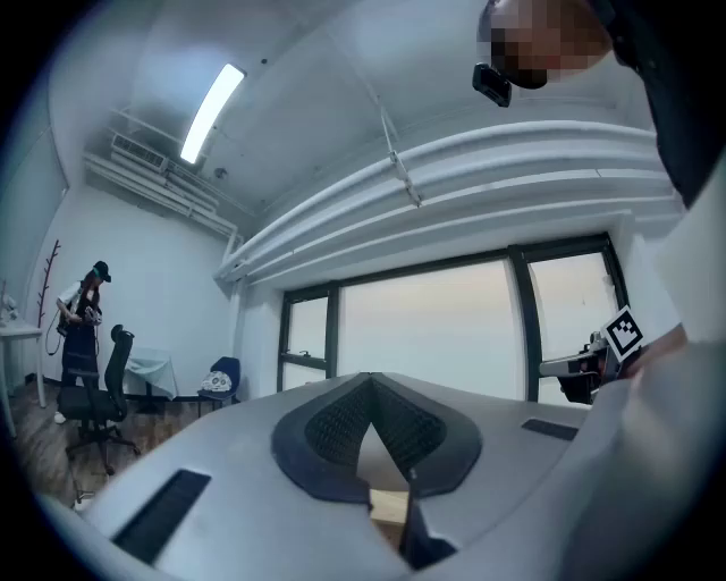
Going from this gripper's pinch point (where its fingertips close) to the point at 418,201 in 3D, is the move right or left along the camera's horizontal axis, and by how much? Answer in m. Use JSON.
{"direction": "right", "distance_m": 0.317}

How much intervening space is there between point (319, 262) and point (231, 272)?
1.495m

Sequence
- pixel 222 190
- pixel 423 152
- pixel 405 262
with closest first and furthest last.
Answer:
pixel 423 152, pixel 405 262, pixel 222 190

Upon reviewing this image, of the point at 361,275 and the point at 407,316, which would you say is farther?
the point at 361,275

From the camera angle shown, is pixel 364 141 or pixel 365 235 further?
pixel 364 141

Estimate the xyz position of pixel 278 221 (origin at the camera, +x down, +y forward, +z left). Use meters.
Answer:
(-0.533, 1.214, 0.683)

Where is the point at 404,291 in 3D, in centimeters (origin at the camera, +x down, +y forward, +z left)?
(1.3, 146.0, -33.6)

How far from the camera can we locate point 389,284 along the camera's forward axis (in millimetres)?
1550

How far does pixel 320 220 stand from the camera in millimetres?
1226

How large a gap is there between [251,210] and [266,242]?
5.556 ft

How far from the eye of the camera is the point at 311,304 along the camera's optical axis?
1.984m

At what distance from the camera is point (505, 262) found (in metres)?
1.087

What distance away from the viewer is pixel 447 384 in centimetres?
110.3

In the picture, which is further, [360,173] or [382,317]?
[382,317]

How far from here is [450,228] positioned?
3.420 feet

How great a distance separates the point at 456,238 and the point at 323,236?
39.59 inches

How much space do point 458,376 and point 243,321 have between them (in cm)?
270.5

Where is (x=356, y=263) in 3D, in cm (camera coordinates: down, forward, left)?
(-21.4, 140.7, 7.2)

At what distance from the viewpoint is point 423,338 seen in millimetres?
1282

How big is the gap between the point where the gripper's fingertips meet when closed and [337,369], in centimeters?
169.4

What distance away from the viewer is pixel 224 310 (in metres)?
2.174

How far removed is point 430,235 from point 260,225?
99.60 inches

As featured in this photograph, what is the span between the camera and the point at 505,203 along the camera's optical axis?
0.889 metres

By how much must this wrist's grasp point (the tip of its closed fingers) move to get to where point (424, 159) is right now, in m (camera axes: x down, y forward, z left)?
(-0.702, 0.599, -0.287)

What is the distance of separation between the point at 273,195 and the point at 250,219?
2.074 feet

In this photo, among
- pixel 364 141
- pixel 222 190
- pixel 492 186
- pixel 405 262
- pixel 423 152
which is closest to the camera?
pixel 423 152

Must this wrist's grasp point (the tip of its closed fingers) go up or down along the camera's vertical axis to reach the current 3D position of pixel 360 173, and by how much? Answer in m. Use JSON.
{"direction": "up", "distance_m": 0.701}
